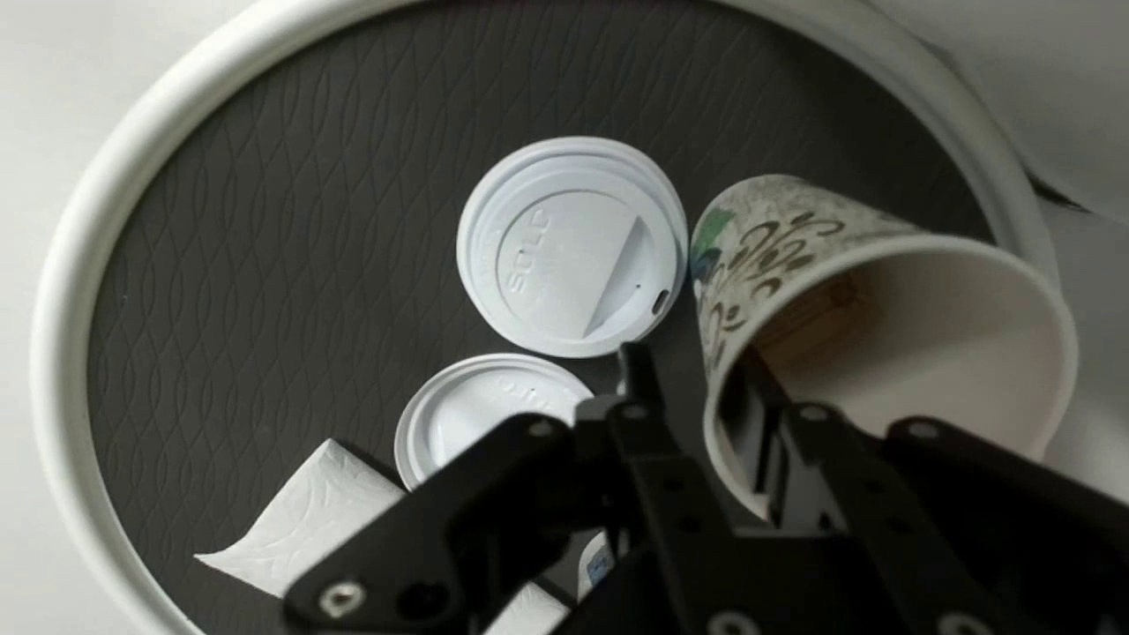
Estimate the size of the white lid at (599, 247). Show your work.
Physical size: about 8.8 cm
Opposite edges: (457, 247), (686, 247)
Size in pixels = 686 - 457 = 229 px
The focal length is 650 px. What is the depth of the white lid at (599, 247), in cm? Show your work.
Distance from the camera = focal length * physical size / size in pixels = 650 * 8.8 / 229 = 25.0 cm
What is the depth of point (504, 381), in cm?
27.9
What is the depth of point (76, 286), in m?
0.248
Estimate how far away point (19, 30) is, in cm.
22.6
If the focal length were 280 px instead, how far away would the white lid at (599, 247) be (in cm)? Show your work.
Distance from the camera = focal length * physical size / size in pixels = 280 * 8.8 / 229 = 10.8 cm
